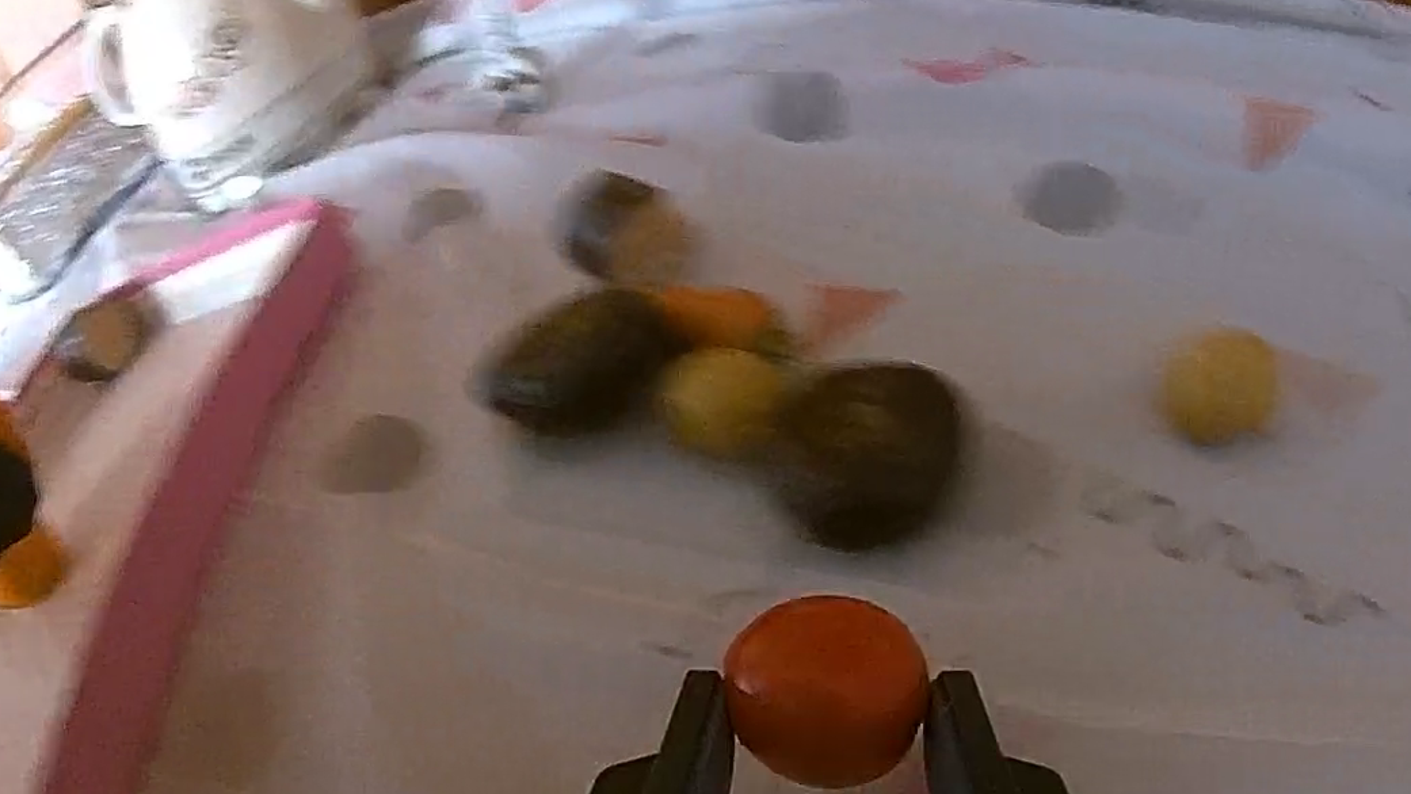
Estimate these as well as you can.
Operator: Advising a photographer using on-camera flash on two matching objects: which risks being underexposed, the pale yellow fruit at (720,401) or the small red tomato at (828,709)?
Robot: The pale yellow fruit
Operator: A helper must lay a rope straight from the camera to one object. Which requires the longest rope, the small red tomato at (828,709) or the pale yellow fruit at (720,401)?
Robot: The pale yellow fruit
